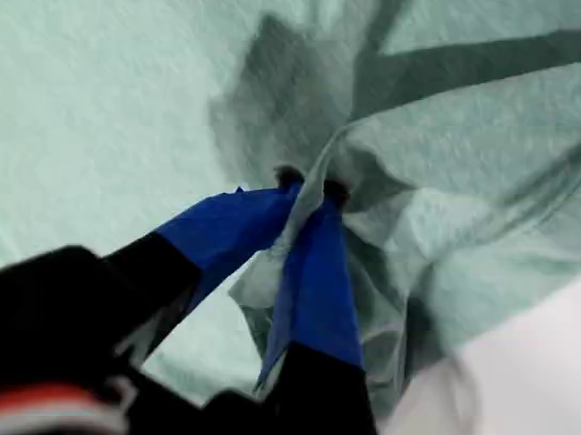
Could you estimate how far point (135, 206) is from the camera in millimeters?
233 mm
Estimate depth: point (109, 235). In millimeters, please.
246 mm
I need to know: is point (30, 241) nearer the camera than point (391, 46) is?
No
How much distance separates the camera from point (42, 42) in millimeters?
215 mm
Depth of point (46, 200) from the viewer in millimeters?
251 mm
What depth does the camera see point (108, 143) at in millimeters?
224 mm
